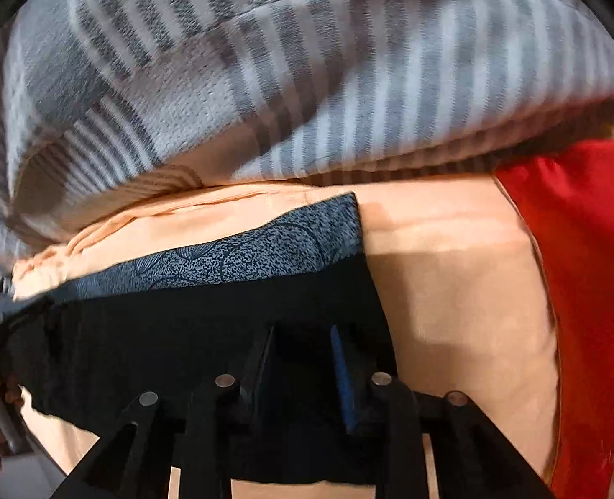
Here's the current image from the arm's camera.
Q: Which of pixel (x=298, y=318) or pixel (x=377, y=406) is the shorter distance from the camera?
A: pixel (x=377, y=406)
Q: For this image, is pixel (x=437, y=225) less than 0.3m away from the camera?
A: yes
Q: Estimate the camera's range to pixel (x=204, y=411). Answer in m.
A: about 0.058m
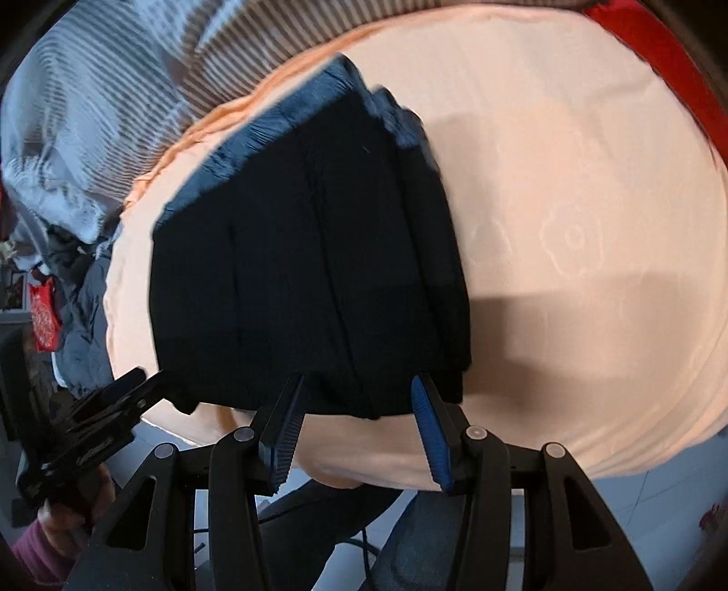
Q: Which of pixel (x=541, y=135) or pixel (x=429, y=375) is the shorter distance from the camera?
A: pixel (x=429, y=375)
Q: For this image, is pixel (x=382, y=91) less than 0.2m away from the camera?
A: yes
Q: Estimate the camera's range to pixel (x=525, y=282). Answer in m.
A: about 0.143m
